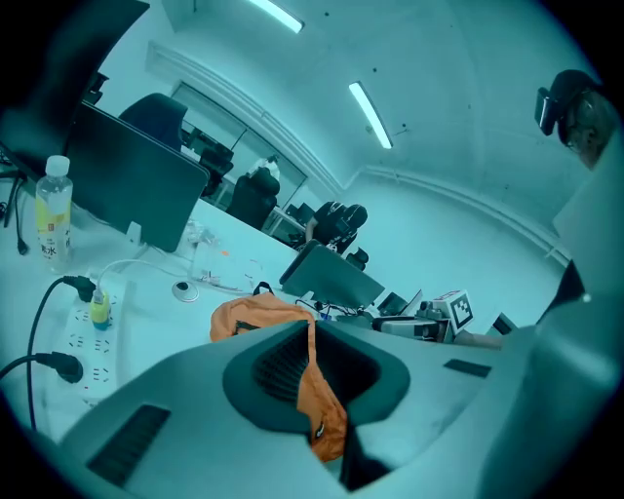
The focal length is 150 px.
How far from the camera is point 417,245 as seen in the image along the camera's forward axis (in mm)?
2038

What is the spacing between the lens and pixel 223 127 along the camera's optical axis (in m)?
2.106

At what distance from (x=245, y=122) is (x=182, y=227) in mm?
3273

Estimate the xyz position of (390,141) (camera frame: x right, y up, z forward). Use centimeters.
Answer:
(127.3, 175.2, 190.2)

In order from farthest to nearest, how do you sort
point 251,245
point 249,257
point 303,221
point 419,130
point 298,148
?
point 303,221 → point 298,148 → point 419,130 → point 251,245 → point 249,257

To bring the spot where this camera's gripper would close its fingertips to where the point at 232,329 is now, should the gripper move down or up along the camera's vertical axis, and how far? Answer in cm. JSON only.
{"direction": "down", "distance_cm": 7.2}

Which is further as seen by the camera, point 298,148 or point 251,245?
point 298,148

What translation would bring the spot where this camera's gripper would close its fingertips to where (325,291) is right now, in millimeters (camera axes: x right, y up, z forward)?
(57, -150, 585)

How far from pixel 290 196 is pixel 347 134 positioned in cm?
193.4

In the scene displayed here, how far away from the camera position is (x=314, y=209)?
3.715m

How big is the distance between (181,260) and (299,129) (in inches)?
121.11

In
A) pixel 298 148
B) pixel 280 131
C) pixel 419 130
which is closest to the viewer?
pixel 419 130

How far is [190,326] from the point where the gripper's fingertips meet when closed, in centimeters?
30.3

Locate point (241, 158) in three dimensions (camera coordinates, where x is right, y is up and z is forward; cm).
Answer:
(-146.7, 191.8, 262.3)

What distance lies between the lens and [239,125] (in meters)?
2.231

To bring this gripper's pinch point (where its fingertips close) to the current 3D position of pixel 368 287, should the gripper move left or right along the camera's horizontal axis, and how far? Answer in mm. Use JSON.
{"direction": "right", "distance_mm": 338}

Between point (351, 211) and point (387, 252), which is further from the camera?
point (387, 252)

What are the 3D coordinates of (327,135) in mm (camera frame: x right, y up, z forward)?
(319, 2352, 2587)

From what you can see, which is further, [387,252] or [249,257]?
[387,252]

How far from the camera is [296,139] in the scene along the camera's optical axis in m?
2.349

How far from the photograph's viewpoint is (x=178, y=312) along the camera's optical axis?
23.6 centimetres

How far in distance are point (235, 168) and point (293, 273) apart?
10.431 feet

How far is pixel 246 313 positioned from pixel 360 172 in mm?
3923

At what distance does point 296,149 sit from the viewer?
2.649 meters

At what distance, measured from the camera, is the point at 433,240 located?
1905 mm

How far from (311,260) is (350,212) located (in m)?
0.627

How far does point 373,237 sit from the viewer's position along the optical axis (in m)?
2.571
